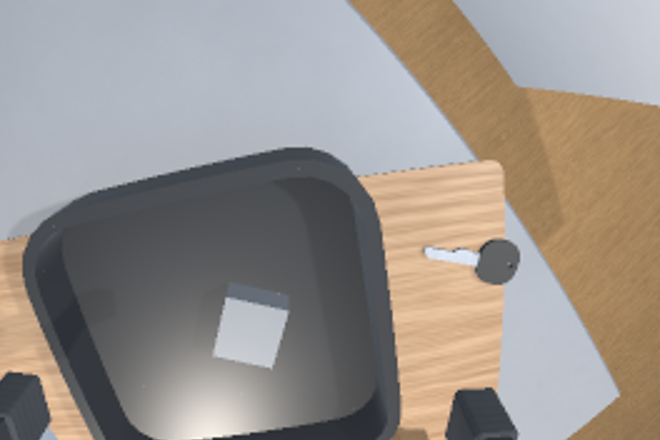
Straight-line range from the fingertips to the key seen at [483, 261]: 21 cm.
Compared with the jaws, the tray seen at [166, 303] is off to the left.
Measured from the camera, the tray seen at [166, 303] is 27 cm away.
